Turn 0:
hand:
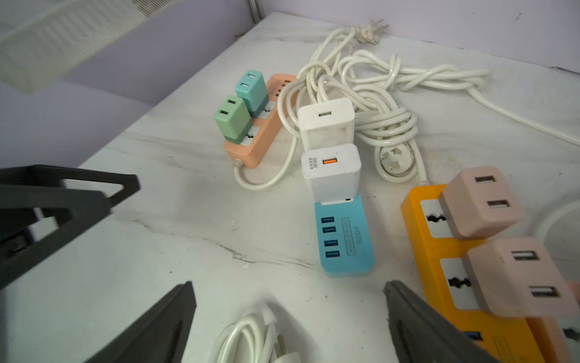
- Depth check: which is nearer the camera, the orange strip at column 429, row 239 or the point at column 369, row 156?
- The orange strip at column 429, row 239 is closest.
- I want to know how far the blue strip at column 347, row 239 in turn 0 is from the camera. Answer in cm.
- Looks like 19.1 centimeters.
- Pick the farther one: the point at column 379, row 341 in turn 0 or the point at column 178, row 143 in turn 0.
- The point at column 178, row 143 in turn 0, I'd say.
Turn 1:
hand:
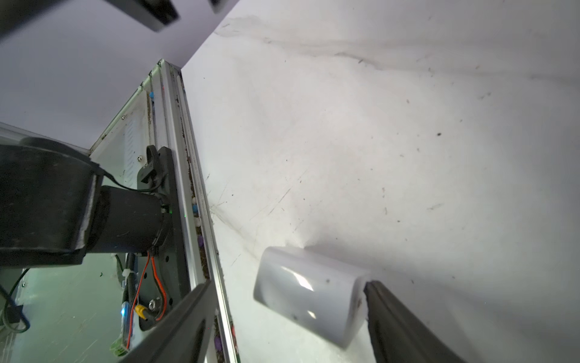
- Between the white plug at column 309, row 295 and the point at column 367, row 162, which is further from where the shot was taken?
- The point at column 367, row 162 is the more distant one.
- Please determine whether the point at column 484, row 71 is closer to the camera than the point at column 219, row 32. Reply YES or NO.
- YES.
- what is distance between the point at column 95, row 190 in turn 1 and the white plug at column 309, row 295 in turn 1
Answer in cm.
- Somewhere around 19.8 centimeters.
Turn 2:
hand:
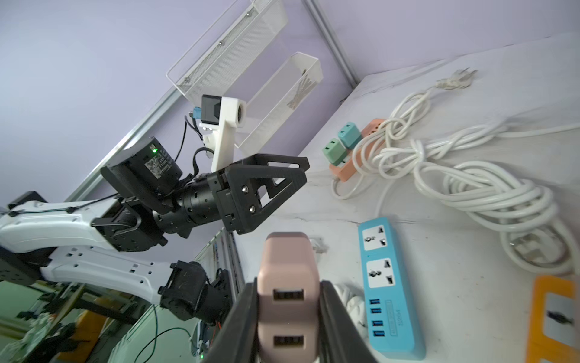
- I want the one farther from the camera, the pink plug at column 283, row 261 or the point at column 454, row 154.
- The point at column 454, row 154, by depth.
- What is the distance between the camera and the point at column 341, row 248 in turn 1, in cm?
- 14.0 centimeters, roughly.
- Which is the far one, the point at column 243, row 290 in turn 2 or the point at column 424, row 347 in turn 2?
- the point at column 424, row 347 in turn 2
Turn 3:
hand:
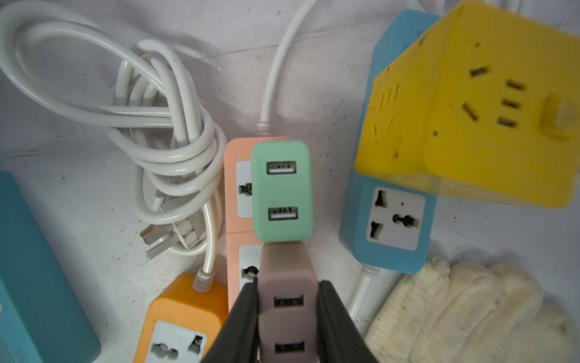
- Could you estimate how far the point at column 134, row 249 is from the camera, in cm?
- Looks like 16.1 centimeters.
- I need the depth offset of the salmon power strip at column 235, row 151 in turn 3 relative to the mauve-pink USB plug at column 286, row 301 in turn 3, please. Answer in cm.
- It's 4.5 centimeters farther away.
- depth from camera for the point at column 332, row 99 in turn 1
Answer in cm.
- 17.6 centimeters from the camera.
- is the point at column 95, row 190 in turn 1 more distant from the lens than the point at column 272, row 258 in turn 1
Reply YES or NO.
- YES.
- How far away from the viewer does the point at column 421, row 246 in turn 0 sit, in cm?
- Somewhere near 18.2 centimeters.
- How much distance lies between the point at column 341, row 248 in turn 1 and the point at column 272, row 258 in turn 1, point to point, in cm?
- ~5.4 centimeters
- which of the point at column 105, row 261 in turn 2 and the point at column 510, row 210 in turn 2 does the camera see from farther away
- I think the point at column 105, row 261 in turn 2.
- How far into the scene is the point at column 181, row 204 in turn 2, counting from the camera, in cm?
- It's about 25.0 centimeters away.
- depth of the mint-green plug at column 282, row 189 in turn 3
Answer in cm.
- I'd say 8.5 centimeters.
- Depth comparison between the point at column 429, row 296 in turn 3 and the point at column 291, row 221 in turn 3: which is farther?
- Farther: the point at column 429, row 296 in turn 3
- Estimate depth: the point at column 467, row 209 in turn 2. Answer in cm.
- That's 25.7 centimeters.
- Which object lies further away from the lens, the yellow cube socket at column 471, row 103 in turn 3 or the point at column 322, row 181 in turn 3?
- My answer is the point at column 322, row 181 in turn 3.
